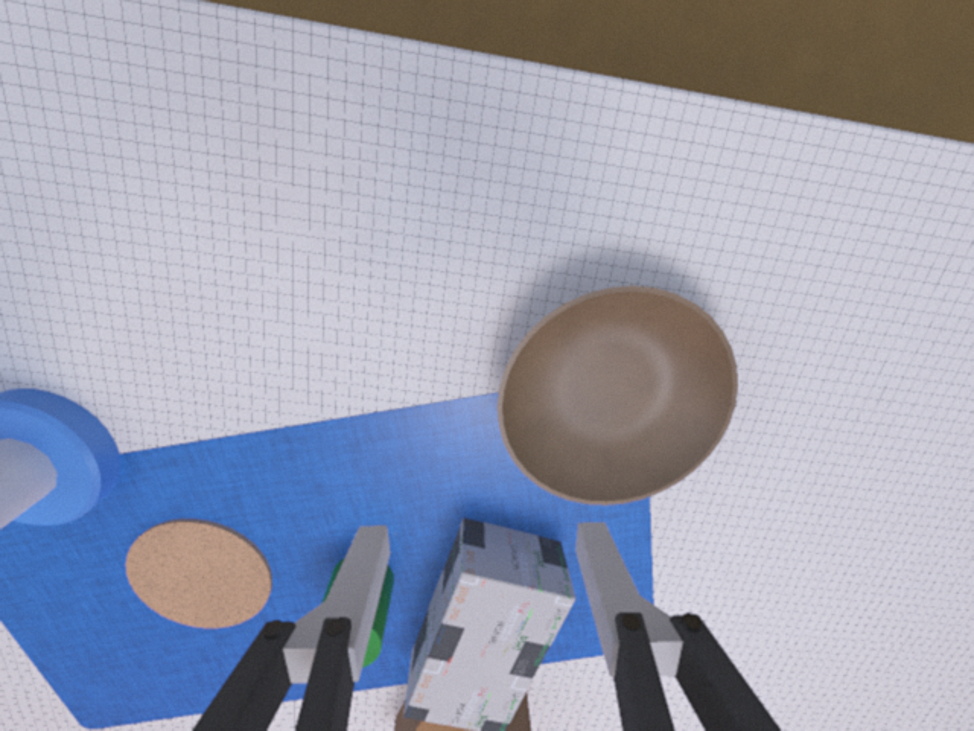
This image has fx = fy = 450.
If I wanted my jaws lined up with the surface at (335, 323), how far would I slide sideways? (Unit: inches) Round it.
Around 3in left.
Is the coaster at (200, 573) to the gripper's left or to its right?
Left, that's it.
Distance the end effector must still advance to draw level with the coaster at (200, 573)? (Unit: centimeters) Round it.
That'd be 14cm.
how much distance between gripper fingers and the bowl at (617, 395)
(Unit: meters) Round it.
About 0.17m from the bowl at (617, 395).
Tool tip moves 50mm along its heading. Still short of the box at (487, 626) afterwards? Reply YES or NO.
YES
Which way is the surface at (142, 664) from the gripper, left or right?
left
